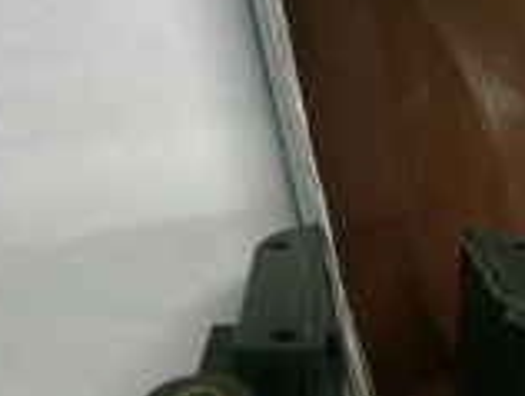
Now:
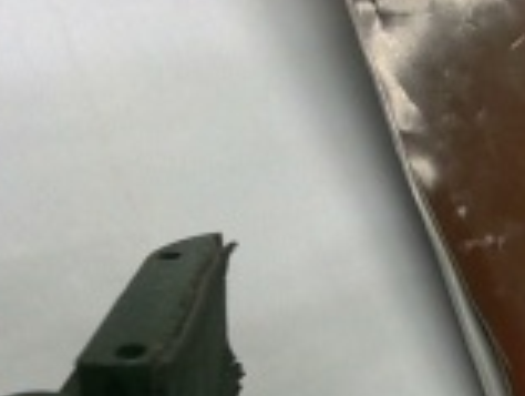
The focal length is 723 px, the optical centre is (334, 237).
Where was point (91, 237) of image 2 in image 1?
[109, 8]
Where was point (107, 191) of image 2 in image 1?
out of view
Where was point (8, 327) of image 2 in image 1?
out of view
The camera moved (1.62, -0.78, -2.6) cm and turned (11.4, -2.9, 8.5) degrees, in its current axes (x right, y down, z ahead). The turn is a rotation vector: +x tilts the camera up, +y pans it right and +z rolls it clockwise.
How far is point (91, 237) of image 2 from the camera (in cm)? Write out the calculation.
In image 1: (109, 8)
Lens distortion: small
With the camera's turn undone = (109, 8) rotated by (-11.4, 2.9, -8.5) degrees = (137, 191)
Disparity in x = 137 - 91 = 46 px
Pixels from centre = 137 - 334 = -197 px
Depth = (focal length * move right - pixels from centre * move ahead) / disparity = (723 * 1.62 - (-197) * (-2.6)) / 46 = (1171.26 - 512.2) / 46 = 659.06 / 46 = 14.3 cm
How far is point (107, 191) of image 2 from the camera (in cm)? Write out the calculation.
In image 1: out of view, so can't triangulate
Depth by eye: about 15.2 cm
